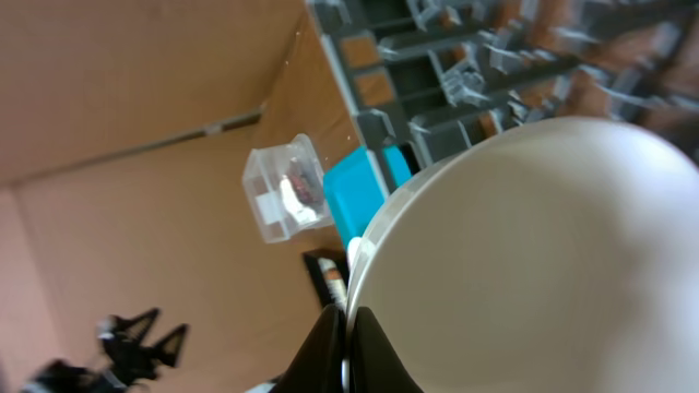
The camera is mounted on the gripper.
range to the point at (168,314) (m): 1.02
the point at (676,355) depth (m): 0.11
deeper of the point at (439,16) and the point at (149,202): point at (149,202)
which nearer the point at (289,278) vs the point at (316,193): point at (316,193)
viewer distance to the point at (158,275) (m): 1.02
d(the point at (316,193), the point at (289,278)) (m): 0.55
